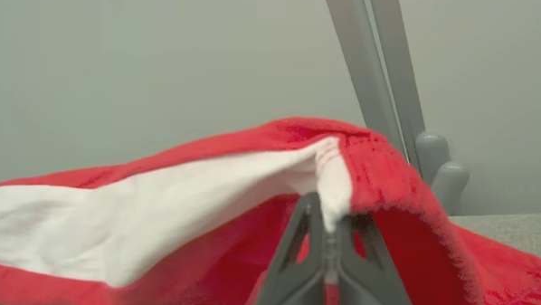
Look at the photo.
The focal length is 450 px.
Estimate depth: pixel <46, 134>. 73.9 cm
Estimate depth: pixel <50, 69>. 65.5 cm
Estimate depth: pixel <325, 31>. 48.7 cm
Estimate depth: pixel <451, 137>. 51.1 cm
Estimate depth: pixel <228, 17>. 51.3 cm
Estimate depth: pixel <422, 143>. 52.9 cm
